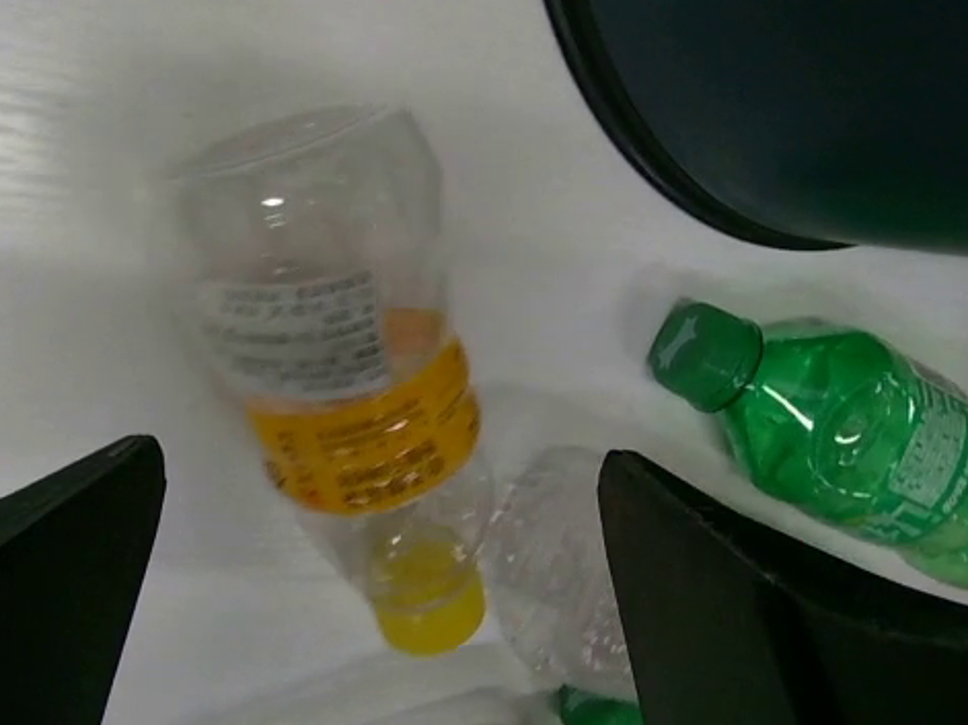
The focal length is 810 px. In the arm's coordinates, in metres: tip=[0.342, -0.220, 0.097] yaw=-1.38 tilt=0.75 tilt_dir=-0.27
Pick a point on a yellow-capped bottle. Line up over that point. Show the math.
Yellow-capped bottle: pixel (338, 387)
Spot straight below the gripper: (332, 423)
Gap right in the picture: about 0.001 m
Gap up in the picture: about 0.008 m
Picture right, in the arm's axes = (cos(yaw), sin(yaw)) = (cos(-1.38), sin(-1.38)) = (0.190, -0.982)
Picture up, in the arm's axes = (-sin(yaw), cos(yaw)) = (0.982, 0.190)
Move = gap right * picture right + gap up * picture up = 0.001 * (0.190, -0.982) + 0.008 * (0.982, 0.190) = (0.008, 0.001) m
Target = tip + move = (0.342, -0.220) + (0.008, 0.001) = (0.350, -0.219) m
Length of the move = sqrt(0.008^2 + 0.001^2) = 0.008 m
Lined up to begin with (within 0.02 m)? 0.008 < 0.02, so yes
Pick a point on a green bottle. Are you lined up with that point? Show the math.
Green bottle: pixel (872, 448)
Spot straight below the gripper: (332, 423)
Gap right in the picture: about 0.171 m
Gap up in the picture: about -0.027 m
Picture right, in the arm's axes = (cos(yaw), sin(yaw)) = (cos(-1.38), sin(-1.38)) = (0.190, -0.982)
Picture up, in the arm's axes = (-sin(yaw), cos(yaw)) = (0.982, 0.190)
Move = gap right * picture right + gap up * picture up = 0.171 * (0.190, -0.982) + (-0.027) * (0.982, 0.190) = (0.006, -0.173) m
Target = tip + move = (0.342, -0.220) + (0.006, -0.173) = (0.348, -0.393) m
Length of the move = sqrt(0.006^2 + (-0.173)^2) = 0.173 m
Lined up (within 0.02 m)? 0.173 >= 0.02, so no
